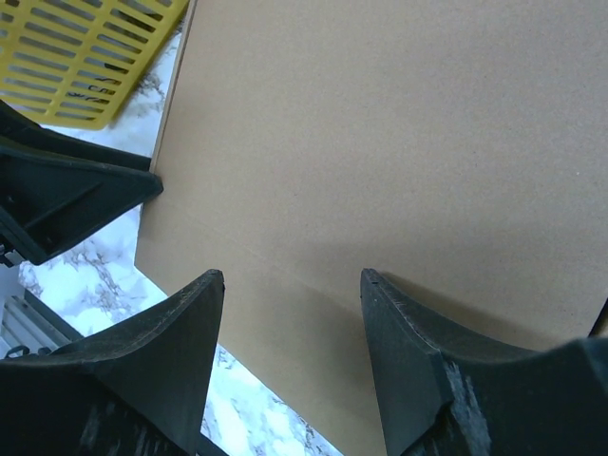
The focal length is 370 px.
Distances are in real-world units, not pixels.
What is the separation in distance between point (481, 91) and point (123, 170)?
20.6 cm

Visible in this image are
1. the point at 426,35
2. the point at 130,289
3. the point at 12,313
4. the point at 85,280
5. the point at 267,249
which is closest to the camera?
the point at 426,35

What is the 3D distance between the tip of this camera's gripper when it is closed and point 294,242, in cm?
3.1

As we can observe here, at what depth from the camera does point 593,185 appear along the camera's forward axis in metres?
0.107

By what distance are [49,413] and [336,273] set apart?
0.392 feet

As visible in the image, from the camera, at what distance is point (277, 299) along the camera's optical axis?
182 millimetres

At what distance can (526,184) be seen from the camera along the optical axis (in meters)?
0.118

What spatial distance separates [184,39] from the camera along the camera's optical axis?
24.4cm

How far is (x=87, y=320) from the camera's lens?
1.451 feet

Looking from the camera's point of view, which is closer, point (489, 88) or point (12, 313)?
point (489, 88)

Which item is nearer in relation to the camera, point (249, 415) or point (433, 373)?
point (433, 373)

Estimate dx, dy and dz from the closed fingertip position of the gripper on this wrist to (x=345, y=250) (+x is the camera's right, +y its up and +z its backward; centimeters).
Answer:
(2.3, 1.1, -1.0)

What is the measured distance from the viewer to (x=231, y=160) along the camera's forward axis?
0.681 ft

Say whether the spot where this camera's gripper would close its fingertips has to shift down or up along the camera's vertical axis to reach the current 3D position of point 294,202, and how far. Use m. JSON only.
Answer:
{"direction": "up", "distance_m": 0.032}

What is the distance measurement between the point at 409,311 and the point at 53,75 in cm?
39.2

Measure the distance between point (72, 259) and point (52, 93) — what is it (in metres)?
0.221

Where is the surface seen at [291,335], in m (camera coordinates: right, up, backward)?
(-0.007, -0.050, -0.176)

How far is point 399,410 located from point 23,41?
387 mm

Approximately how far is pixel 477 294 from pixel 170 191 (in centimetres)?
19.6

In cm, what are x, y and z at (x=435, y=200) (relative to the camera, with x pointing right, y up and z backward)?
(4.7, 1.1, -13.5)

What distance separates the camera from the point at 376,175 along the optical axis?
0.150m

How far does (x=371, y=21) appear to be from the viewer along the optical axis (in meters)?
0.156

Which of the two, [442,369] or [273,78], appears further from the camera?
[273,78]

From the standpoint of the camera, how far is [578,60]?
11.0 centimetres

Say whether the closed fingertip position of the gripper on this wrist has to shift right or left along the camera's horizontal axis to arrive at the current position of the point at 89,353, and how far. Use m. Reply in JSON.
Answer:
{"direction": "left", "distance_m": 0.035}

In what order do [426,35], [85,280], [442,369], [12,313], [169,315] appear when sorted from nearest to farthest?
[442,369] → [169,315] → [426,35] → [85,280] → [12,313]

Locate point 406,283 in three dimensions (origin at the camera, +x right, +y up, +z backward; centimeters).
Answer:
(3.8, -2.0, -14.3)
